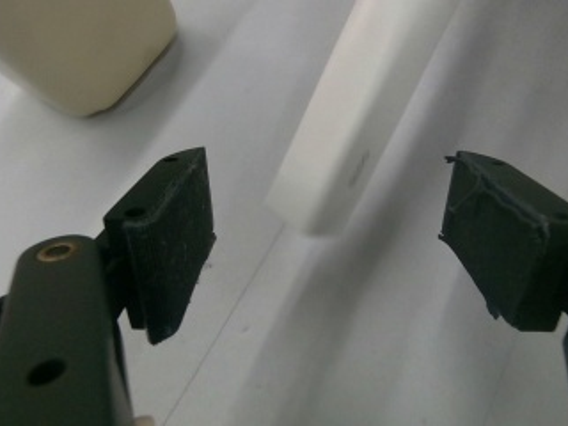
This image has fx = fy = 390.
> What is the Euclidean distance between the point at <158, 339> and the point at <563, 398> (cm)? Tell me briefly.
I get 12.2 cm.
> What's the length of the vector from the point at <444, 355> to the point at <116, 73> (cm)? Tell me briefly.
It comes to 18.9 cm.
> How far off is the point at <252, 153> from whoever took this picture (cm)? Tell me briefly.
I'd estimate 17.6 cm.
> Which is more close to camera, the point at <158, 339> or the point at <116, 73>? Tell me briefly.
The point at <158, 339> is closest.
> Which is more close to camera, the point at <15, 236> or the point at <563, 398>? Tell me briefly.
The point at <563, 398>, I think.
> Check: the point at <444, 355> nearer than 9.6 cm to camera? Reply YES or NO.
NO
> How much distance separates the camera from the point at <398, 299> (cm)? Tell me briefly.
It's about 13.7 cm away.
